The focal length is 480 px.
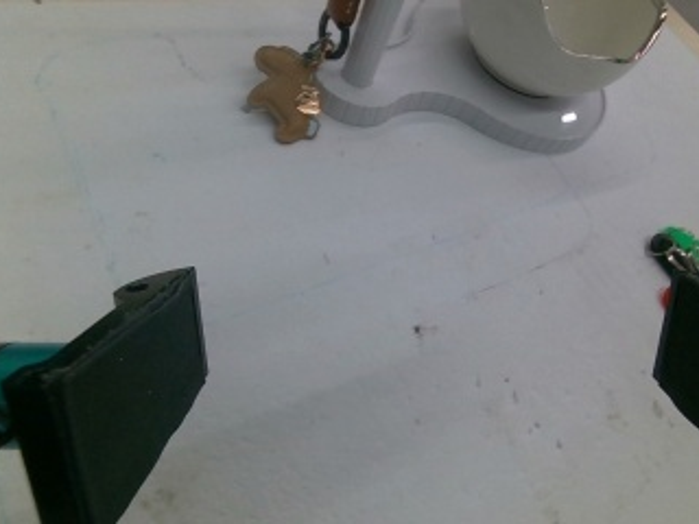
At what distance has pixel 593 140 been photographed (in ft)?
1.18

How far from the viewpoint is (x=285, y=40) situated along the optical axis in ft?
1.02

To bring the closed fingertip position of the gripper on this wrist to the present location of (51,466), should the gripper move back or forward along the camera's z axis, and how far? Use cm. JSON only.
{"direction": "back", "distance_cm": 5.7}

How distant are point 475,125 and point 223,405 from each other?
240 millimetres

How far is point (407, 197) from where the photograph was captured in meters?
0.27

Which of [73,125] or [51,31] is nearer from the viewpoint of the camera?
[73,125]

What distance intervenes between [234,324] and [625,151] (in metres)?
0.33

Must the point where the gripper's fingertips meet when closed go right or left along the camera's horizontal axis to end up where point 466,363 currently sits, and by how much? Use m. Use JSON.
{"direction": "right", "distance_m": 0.041}

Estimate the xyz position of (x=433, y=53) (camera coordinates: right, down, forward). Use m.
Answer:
(0.059, -0.145, 0.326)

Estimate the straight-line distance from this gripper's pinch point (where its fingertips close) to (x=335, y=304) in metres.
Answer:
0.12

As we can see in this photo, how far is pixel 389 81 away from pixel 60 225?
0.20m

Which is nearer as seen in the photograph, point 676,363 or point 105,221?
point 676,363

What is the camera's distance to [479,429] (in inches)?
8.58

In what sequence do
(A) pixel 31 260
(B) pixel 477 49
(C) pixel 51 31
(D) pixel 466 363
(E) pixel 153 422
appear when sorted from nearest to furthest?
1. (E) pixel 153 422
2. (A) pixel 31 260
3. (D) pixel 466 363
4. (C) pixel 51 31
5. (B) pixel 477 49

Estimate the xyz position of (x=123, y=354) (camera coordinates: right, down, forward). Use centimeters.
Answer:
(-3.0, 1.2, 6.6)

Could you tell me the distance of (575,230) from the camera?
0.30 meters

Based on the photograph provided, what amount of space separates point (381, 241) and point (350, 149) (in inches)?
2.48

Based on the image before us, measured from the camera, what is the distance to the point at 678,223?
1.112 ft

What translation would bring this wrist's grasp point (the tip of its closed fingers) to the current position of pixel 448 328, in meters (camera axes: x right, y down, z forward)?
(0.033, 0.027, 0.127)

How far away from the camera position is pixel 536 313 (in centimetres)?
26.0

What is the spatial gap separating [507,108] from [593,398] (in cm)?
19.7

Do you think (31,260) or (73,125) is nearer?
(31,260)

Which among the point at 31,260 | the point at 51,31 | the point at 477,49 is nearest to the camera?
the point at 31,260

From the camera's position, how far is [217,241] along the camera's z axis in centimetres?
22.8

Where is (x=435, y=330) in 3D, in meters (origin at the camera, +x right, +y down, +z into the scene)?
(0.044, 0.035, 0.237)

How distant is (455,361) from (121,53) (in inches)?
9.56

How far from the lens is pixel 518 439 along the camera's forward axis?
220mm
